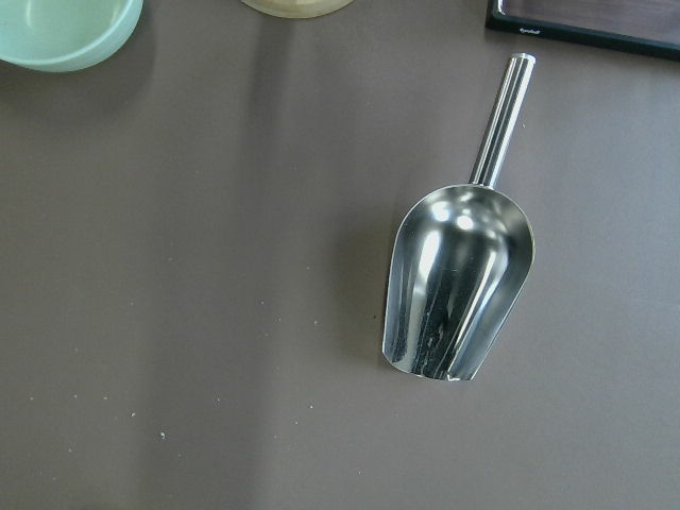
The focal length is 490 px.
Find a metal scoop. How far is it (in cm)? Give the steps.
Position in the image: (463, 247)
Edge pixels: (428, 195), (532, 243)
Size in pixels = sqrt((532 - 428)^2 + (243 - 195)^2) = 115 px
Physical size ≈ 7.9 cm
Depth = focal length * physical size / size in pixels = 490 * 7.9 / 115 = 33.7 cm
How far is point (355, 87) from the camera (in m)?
0.385
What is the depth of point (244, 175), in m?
0.380
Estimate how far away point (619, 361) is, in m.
0.380
